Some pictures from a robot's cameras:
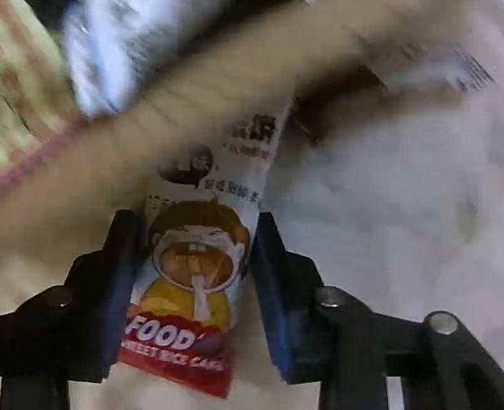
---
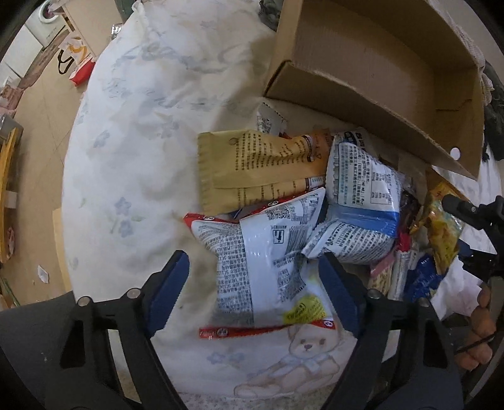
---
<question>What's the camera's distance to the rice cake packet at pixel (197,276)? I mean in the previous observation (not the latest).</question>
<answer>Looks like 10.5 cm.</answer>
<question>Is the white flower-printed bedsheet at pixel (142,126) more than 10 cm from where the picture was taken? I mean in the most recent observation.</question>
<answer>yes</answer>
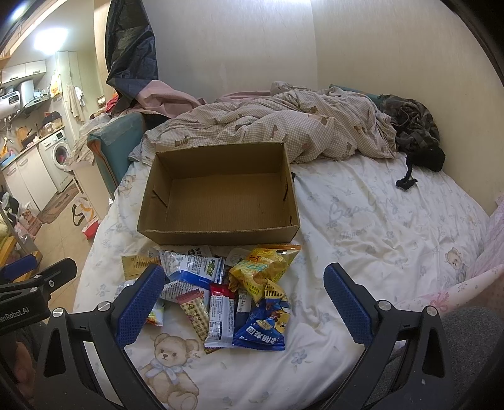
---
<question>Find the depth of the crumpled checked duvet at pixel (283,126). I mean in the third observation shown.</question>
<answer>Approximately 56.7 cm.</answer>
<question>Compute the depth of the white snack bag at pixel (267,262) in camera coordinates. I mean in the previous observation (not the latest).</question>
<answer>Estimated at 10.0 cm.</answer>
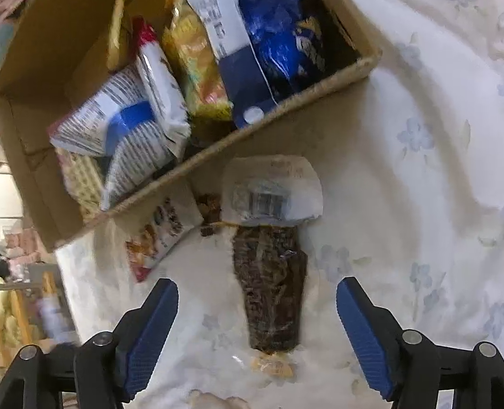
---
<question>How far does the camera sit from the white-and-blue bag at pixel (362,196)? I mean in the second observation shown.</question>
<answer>It's roughly 11.5 cm from the lens.</answer>
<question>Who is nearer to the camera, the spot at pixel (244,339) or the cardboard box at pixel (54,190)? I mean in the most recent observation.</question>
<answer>That's the spot at pixel (244,339).</answer>
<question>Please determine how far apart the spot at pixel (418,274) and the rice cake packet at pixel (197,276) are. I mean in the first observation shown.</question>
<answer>About 7.9 cm, straight-line.</answer>
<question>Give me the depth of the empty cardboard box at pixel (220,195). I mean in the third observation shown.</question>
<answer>Approximately 44.1 cm.</answer>
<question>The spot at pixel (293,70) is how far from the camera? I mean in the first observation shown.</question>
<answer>Depth: 6.7 cm.</answer>
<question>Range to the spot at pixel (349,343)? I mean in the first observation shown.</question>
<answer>About 7.1 cm.</answer>
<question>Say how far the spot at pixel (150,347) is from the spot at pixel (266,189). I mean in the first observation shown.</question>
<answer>About 5.9 cm, straight-line.</answer>
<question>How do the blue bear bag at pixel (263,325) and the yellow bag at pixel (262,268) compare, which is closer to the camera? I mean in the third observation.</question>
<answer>That's the blue bear bag.</answer>
